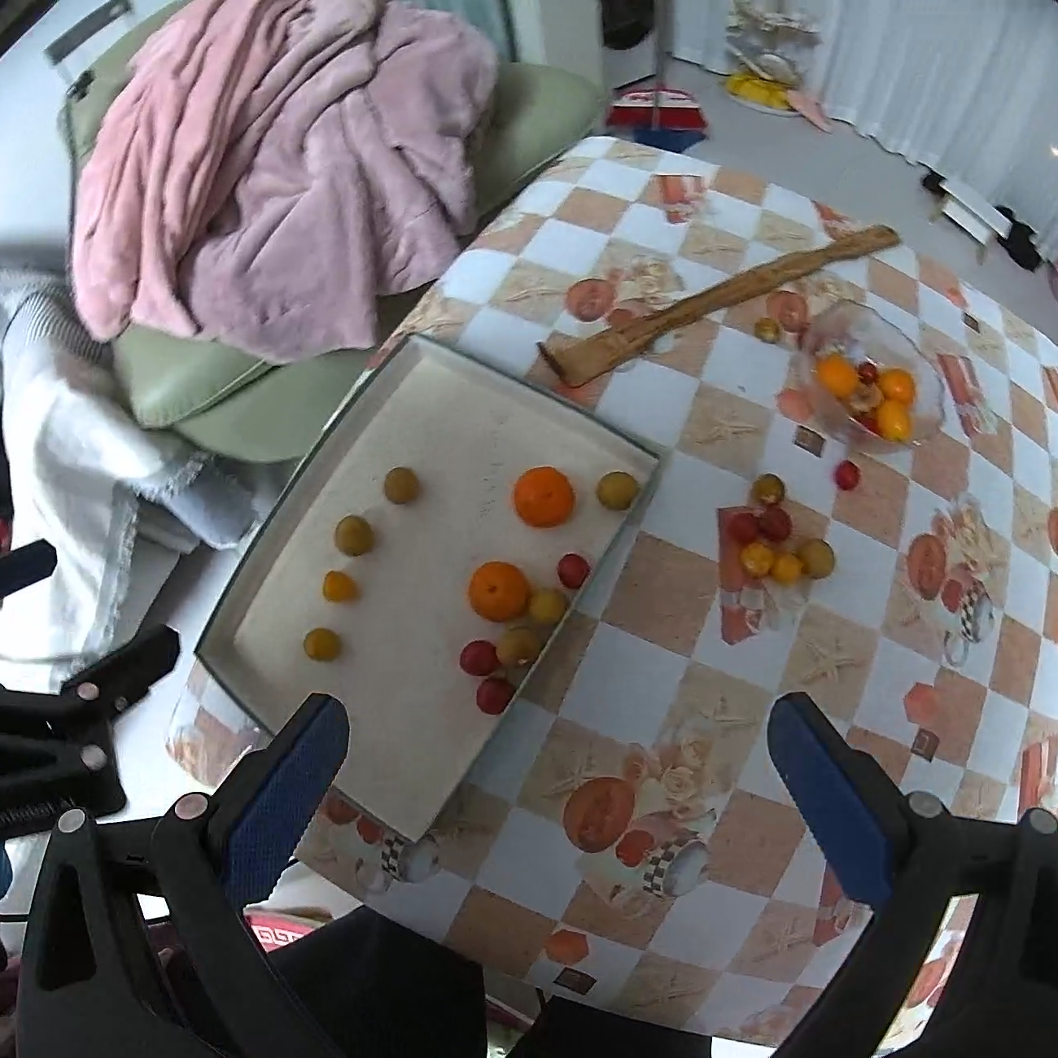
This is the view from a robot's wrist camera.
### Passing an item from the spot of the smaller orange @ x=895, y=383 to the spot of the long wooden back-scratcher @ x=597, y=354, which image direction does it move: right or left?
left

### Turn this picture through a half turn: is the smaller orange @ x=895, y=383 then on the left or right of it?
left

